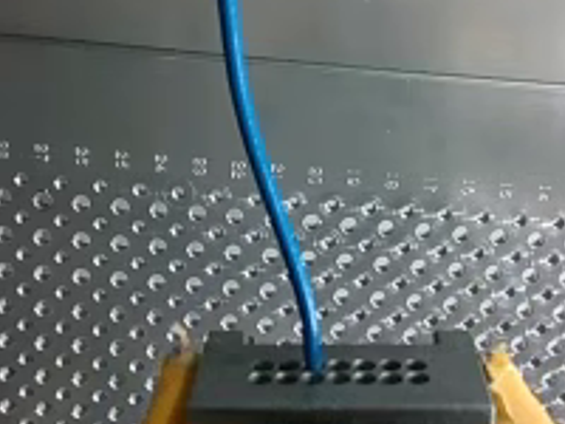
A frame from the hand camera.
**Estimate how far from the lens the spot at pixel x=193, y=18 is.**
42.4cm

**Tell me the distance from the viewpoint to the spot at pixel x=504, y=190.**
43.8cm

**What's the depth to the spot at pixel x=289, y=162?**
44.0cm

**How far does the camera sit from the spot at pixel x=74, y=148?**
44.3cm

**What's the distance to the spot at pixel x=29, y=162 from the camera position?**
44.5cm

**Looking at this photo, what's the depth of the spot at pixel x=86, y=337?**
46.8cm

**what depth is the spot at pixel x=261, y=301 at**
45.9cm

